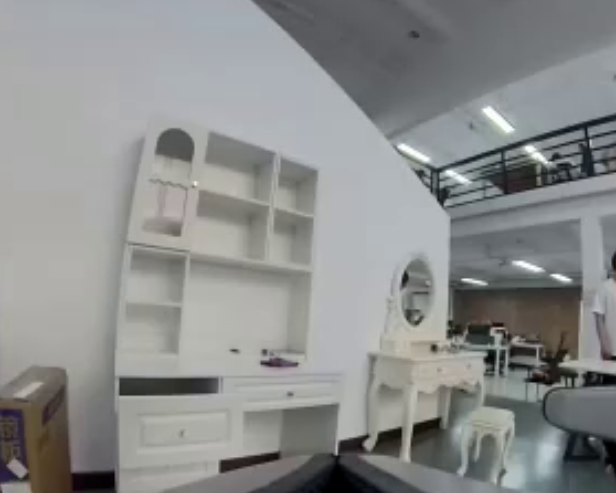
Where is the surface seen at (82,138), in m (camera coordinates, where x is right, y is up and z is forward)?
(-1.143, 0.577, 1.540)

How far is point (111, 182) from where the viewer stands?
159.4cm

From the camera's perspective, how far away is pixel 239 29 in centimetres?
212.0

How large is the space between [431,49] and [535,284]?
5498 mm

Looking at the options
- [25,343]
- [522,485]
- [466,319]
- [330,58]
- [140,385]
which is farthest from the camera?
[466,319]

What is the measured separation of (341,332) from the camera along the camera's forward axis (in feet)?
7.303

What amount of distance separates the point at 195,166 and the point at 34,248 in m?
0.861

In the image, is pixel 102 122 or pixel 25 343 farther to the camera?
pixel 102 122

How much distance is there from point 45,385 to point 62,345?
441 millimetres

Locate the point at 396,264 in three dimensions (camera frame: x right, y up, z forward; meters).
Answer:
(0.703, -0.133, 2.601)

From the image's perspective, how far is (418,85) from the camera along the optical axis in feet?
18.036

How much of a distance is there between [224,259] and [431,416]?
90.12 inches

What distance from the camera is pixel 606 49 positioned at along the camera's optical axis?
3630 mm

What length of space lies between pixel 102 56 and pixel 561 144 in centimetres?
546.9

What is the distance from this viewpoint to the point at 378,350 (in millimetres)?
2378

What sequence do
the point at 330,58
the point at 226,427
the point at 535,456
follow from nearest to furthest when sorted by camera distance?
the point at 226,427 → the point at 535,456 → the point at 330,58

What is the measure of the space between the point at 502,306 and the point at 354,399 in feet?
20.807

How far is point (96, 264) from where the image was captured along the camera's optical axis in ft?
4.915

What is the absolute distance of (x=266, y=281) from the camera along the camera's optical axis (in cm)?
198.4

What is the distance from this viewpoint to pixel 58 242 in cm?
141.7

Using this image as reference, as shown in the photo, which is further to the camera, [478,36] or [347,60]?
[347,60]

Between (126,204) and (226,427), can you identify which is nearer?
(226,427)

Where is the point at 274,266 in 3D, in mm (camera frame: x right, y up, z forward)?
(-178, -104, 1780)
